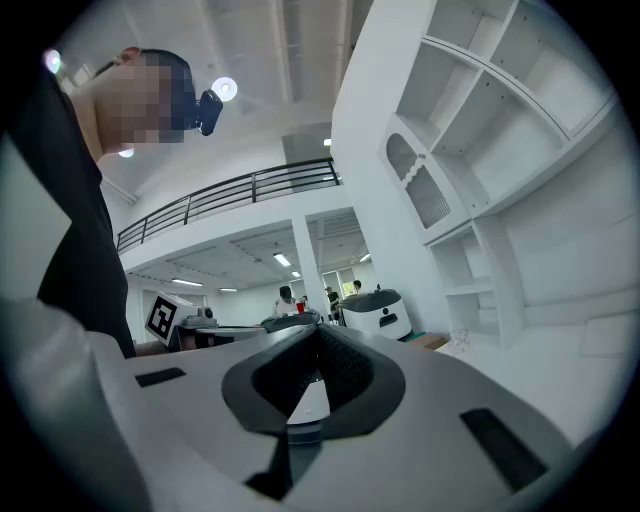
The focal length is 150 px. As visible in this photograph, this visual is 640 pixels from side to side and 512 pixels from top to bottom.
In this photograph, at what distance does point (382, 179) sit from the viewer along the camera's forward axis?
1.330m

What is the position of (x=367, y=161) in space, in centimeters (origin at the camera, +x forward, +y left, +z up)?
(148.1, -51.7, 104.0)

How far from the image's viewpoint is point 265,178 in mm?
2715

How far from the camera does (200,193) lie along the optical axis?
268.0 centimetres

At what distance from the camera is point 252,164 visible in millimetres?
2920

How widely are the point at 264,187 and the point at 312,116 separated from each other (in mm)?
2004

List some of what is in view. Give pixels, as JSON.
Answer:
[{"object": "cup", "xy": [459, 338]}]

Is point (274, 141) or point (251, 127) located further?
point (274, 141)

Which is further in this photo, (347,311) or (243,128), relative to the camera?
(243,128)

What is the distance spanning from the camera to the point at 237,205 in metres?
2.617

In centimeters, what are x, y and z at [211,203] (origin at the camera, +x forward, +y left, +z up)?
(264.0, 225.6, 107.0)

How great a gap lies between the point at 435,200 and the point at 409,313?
121.1cm

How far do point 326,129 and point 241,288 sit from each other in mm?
5330

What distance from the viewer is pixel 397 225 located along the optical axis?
1300mm

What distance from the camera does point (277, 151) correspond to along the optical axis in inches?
119.84

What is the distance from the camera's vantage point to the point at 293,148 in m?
3.266

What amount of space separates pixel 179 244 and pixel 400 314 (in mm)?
3534

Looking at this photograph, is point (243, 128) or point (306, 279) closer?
point (306, 279)
